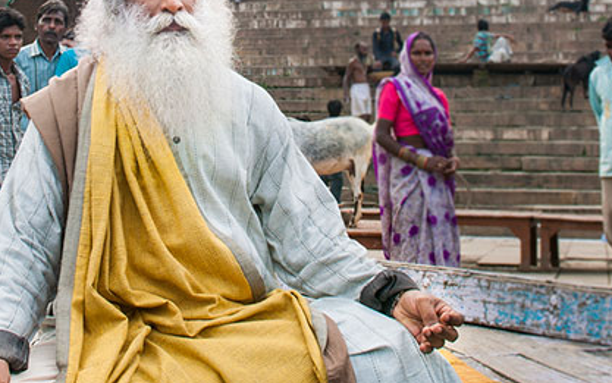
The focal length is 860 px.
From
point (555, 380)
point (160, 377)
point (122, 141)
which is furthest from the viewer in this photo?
point (555, 380)

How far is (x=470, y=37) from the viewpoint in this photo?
1573 centimetres

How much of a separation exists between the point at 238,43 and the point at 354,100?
14.0ft

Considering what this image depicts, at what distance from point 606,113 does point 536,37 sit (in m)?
10.1

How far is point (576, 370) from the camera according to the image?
2638 millimetres

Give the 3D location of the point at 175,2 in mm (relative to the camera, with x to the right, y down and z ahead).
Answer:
(-339, -492, 2205)

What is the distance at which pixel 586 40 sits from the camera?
15.0 metres

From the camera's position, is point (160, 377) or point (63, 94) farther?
point (63, 94)

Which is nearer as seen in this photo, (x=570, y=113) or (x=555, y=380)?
(x=555, y=380)

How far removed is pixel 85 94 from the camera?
208 centimetres

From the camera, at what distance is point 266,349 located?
1758 millimetres

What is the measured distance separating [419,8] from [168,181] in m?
16.1

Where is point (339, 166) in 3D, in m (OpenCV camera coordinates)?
(0.29, -0.22, 7.54)

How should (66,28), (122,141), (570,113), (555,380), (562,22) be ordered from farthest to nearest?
(562,22)
(570,113)
(66,28)
(555,380)
(122,141)

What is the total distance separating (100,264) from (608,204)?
4.38 metres

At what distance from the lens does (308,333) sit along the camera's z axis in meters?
1.80

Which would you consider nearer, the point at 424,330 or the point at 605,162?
the point at 424,330

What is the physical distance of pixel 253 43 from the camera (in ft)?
52.9

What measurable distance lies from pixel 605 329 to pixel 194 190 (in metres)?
1.67

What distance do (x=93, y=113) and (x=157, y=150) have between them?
18 cm

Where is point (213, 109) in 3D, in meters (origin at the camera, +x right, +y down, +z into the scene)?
(-0.24, -0.21, 2.19)

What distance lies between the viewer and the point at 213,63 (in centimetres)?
224

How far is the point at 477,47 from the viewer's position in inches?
562
